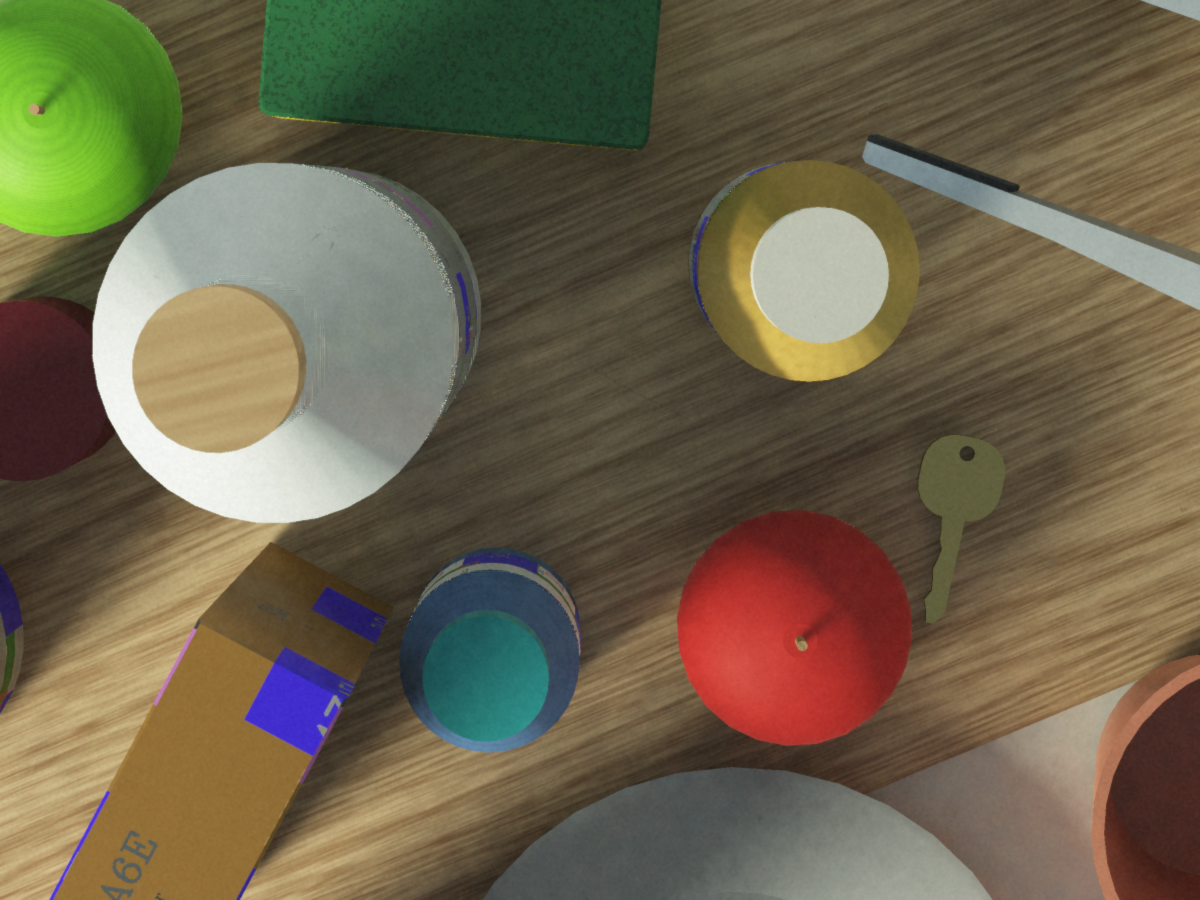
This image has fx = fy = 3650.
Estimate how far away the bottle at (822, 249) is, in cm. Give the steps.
Real size ≈ 5.1 cm
Endpoints: (727, 345), (882, 189)
Apparent size = √((882 − 727)² + (345 − 189)²) = 220 px
Distance = focal length × real size ÷ apparent size = 3650 × 5.1 ÷ 220 = 84.6 cm
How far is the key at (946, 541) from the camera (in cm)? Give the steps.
Real size ≈ 5.0 cm
Endpoints: (928, 622), (970, 437)
Apparent size = √((970 − 928)² + (622 − 437)²) = 190 px
Distance = focal length × real size ÷ apparent size = 3650 × 5.0 ÷ 190 = 96.1 cm
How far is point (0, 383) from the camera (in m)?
0.914
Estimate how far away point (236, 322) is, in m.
0.654
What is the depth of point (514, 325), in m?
0.955
